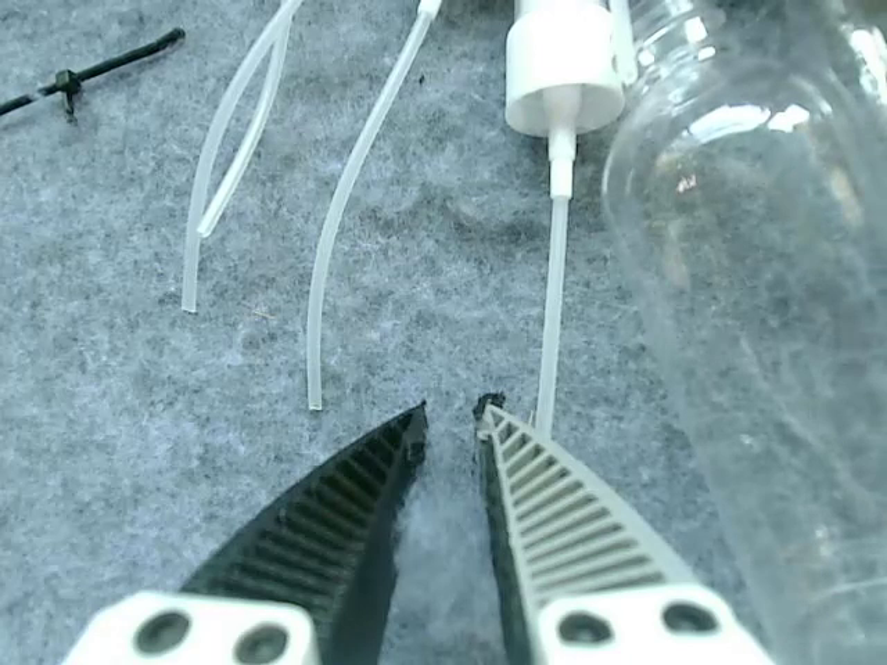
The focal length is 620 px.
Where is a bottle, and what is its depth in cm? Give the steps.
Location: (786, 148)
Edges: (744, 33), (744, 575)
Apparent size = 575 - 33 = 542 px
Actual size ≈ 10.8 cm
Distance from the camera = focal length × actual size / apparent size = 620 × 10.8 / 542 = 12.4 cm
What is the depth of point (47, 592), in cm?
15.9
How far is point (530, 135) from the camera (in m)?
0.13
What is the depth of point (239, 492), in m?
0.15
